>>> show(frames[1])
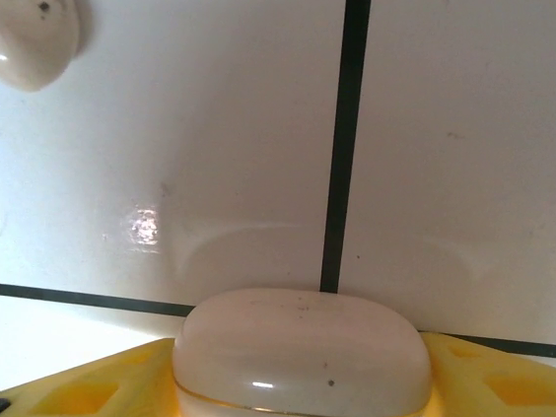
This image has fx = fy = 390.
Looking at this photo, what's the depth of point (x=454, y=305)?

3.3 inches.

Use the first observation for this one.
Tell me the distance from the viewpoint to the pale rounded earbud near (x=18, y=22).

Somewhere near 2.4 inches.

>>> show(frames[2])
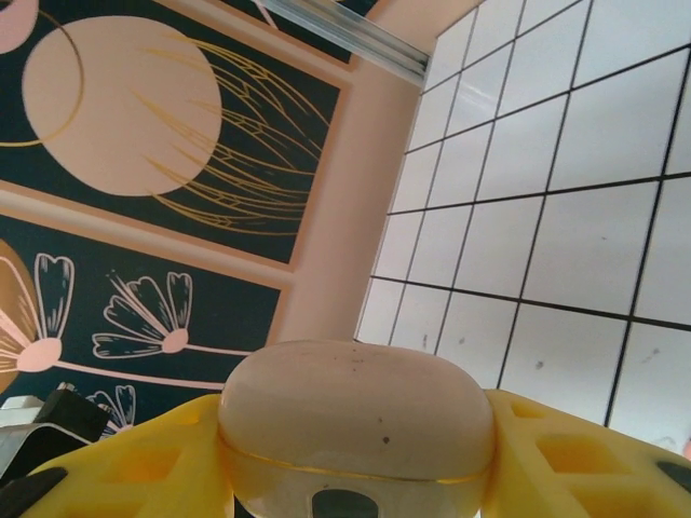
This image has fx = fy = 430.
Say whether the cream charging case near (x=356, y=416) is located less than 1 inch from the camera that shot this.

No

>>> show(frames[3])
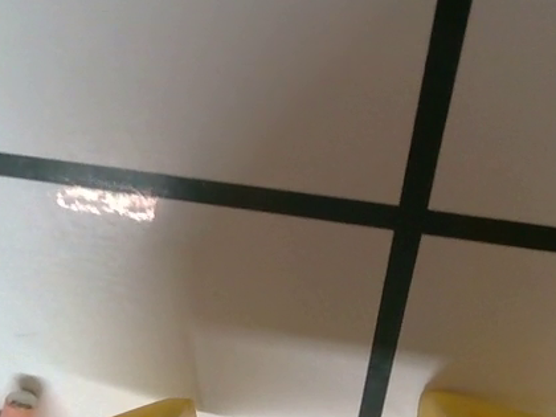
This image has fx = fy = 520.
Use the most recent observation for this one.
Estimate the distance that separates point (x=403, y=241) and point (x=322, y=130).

About 0.8 inches apart.

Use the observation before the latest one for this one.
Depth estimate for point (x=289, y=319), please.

It's 27.4 inches away.

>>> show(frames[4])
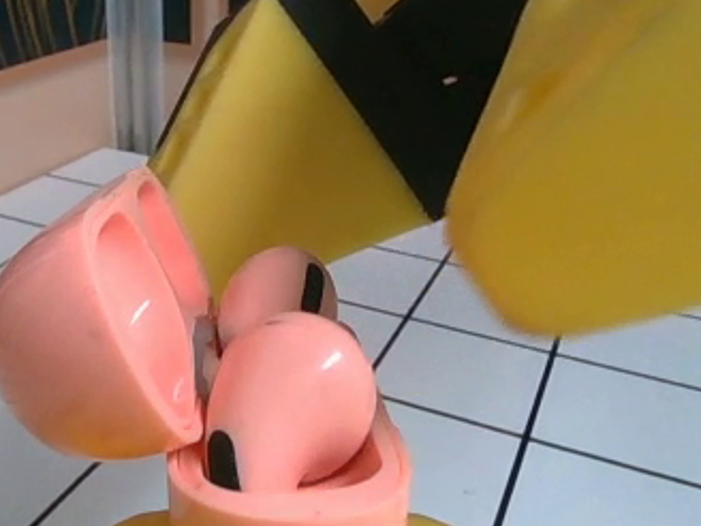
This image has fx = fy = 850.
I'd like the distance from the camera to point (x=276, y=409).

It's roughly 2.7 inches from the lens.

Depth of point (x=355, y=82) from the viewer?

About 6.6 inches.

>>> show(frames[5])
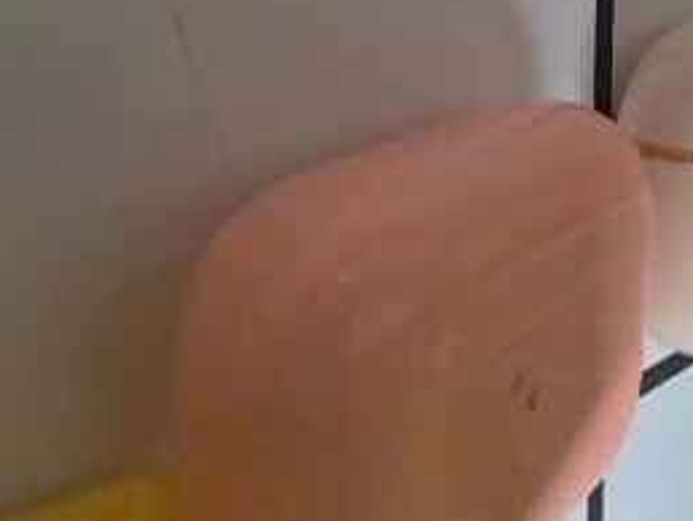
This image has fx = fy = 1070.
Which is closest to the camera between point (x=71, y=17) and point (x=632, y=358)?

Point (x=71, y=17) is nearer the lens.

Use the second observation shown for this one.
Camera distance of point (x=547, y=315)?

Maybe 13.6 inches.

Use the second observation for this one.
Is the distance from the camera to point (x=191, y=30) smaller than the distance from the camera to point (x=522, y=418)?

No

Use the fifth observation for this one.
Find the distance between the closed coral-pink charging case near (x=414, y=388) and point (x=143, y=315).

Approximately 1.1 inches.

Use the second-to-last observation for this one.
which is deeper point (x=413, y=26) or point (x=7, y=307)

Looks like point (x=413, y=26).

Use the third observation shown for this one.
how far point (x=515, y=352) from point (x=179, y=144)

Just about 2.4 inches.

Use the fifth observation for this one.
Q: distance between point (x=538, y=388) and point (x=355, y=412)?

My estimate is 0.8 inches.

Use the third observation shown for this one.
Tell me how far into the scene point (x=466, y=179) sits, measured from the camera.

Roughly 2.7 inches from the viewpoint.

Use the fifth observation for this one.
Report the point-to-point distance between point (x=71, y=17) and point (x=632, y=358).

Somewhere around 2.5 inches.

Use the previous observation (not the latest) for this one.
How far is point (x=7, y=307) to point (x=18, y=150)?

They're about 29.8 inches apart.

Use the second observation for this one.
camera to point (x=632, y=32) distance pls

13.7 inches.

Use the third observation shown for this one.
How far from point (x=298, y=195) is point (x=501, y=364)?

About 1.7 inches.

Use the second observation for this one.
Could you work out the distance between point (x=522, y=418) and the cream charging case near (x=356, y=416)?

My estimate is 1.2 inches.

